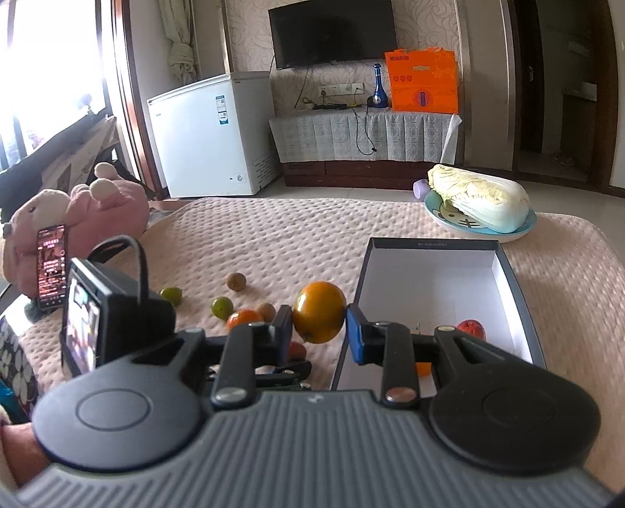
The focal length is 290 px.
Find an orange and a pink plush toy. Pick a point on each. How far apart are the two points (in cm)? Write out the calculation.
Orange: at (320, 304), depth ≈ 12.7 cm
Pink plush toy: at (100, 210), depth ≈ 45.3 cm
Gap in the image plane ≈ 43.6 cm
Depth gap = 45.3 - 12.7 = 32.6 cm
Straight-line distance = sqrt(gap in the image plane^2 + depth gap^2) = sqrt(43.6^2 + 32.6^2) = 54.4 cm
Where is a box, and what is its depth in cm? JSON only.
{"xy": [424, 78], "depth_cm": 136.0}
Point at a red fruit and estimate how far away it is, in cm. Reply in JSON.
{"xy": [476, 327], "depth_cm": 22.3}
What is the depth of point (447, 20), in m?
1.404
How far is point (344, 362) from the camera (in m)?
0.244
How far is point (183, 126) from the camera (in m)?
1.780
